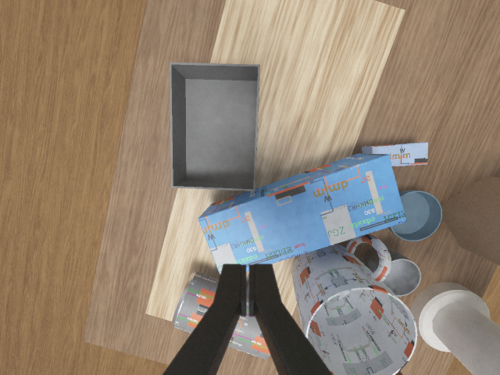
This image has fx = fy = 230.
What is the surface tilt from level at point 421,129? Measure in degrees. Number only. 0
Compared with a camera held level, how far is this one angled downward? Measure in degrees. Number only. 81
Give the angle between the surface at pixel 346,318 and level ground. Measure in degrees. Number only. 87
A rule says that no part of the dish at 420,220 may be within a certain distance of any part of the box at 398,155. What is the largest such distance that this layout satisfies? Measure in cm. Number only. 3.2
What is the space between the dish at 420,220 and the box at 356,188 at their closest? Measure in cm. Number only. 1.3
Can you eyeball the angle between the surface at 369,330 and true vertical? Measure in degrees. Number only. 2
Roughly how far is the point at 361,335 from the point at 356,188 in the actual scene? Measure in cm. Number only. 16.8
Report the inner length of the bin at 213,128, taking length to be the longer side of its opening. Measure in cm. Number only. 12.5
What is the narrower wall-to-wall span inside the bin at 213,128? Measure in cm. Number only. 8.8
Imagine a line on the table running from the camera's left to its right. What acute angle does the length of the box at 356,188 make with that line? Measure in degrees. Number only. 19
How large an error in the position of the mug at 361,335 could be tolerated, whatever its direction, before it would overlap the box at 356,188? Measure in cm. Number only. 1.1
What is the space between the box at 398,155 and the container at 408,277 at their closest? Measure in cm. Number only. 10.3
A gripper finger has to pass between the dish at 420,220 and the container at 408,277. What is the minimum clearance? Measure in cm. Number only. 1.7
